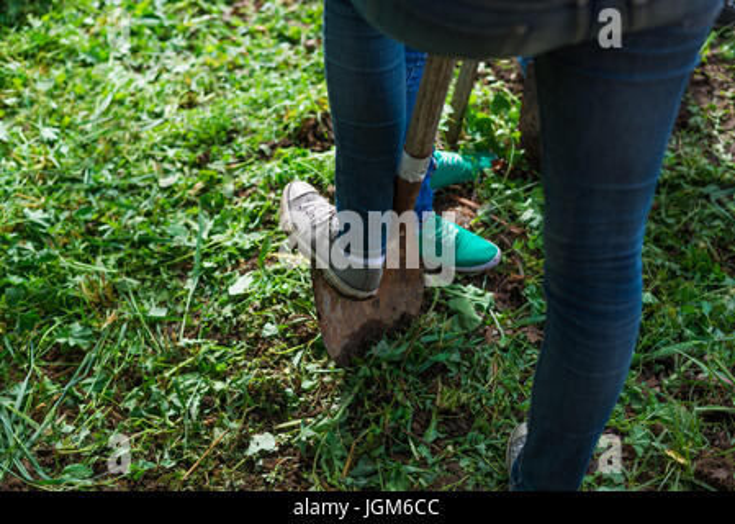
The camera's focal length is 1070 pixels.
the wooden shovel handle located at (424, 125) camera depth: 1.77 m.
the teal sneaker located at (464, 246) z-depth: 2.24 m.
the gray sneaker located at (320, 238) grasp width: 0.09 m.
